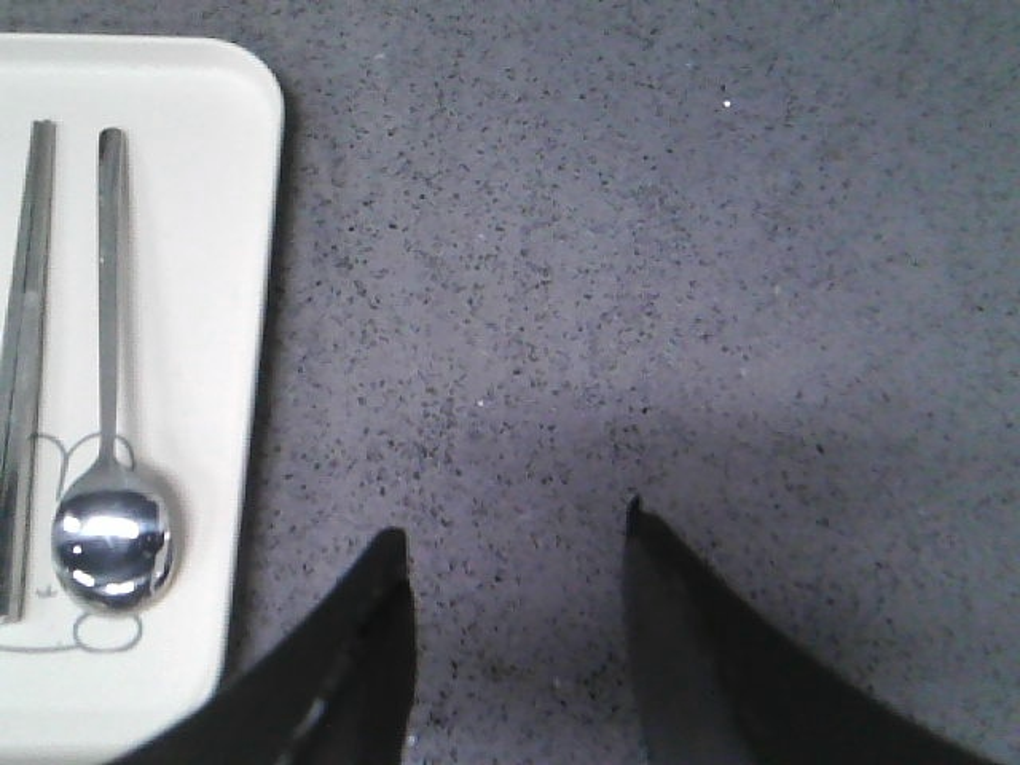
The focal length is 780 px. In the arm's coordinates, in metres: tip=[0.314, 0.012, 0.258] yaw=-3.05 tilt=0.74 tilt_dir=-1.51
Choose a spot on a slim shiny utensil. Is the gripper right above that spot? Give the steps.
Slim shiny utensil: pixel (26, 302)
Spot straight below the gripper: (512, 633)
Gap right in the picture ≈ -0.169 m
Gap up in the picture ≈ 0.113 m
Picture right, in the arm's axes = (cos(yaw), sin(yaw)) = (cos(-3.05), sin(-3.05)) = (-0.996, -0.091)
Picture up, in the arm's axes = (-sin(yaw), cos(yaw)) = (0.091, -0.996)
Move = gap right × picture right + gap up × picture up = -0.169 × (-0.996, -0.091) + 0.113 × (0.091, -0.996) = (0.179, -0.097) m
New position = tip + move = (0.314, 0.012) + (0.179, -0.097) = (0.493, -0.085) m
Distance to move = √(0.179² + (-0.097)²) = 0.204 m
Lined up (within 0.02 m)? 0.204 ≥ 0.02, so no
